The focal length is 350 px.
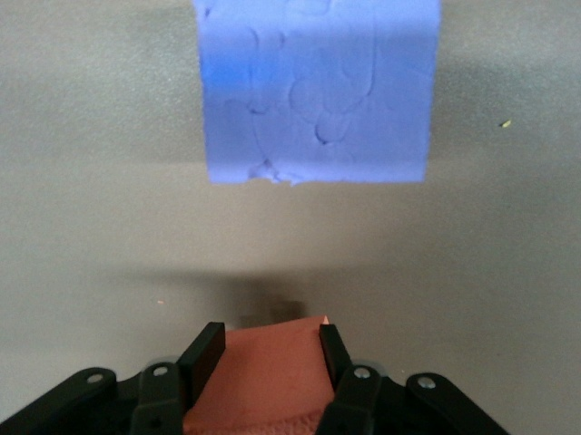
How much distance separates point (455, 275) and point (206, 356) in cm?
12.3

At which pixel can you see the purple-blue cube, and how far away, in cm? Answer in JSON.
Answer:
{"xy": [319, 90], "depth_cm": 9.1}

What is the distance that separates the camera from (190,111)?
15.0 cm

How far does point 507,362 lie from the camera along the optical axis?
0.191m

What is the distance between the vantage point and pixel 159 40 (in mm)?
140

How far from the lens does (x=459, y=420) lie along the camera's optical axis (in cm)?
9.3

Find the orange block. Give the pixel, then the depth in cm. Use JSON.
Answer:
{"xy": [265, 373], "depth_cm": 13.8}

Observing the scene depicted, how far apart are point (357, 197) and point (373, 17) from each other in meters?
0.086

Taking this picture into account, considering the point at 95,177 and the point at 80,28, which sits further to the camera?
the point at 95,177

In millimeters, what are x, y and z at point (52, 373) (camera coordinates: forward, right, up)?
(202, -140, -89)

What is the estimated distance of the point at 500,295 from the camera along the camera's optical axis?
0.177 metres

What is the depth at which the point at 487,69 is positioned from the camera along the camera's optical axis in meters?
0.141

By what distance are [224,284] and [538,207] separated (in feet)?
0.505

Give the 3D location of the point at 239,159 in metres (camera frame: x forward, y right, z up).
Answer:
(0.096, -0.015, 0.017)

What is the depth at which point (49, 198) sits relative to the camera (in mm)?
164

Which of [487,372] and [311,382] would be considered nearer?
[311,382]

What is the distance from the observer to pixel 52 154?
157mm

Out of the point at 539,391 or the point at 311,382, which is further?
the point at 539,391

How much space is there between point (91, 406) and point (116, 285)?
92 millimetres
